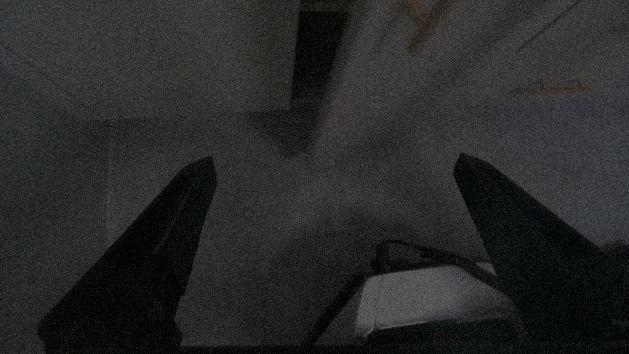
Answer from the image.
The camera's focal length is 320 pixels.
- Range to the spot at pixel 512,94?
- About 759 mm.
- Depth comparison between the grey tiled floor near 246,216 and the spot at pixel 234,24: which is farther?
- The grey tiled floor near 246,216.
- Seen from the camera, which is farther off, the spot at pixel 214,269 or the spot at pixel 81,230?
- The spot at pixel 214,269.
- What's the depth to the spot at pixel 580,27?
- About 508 mm.
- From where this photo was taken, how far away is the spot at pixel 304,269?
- About 742 mm.
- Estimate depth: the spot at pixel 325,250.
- About 758 mm.
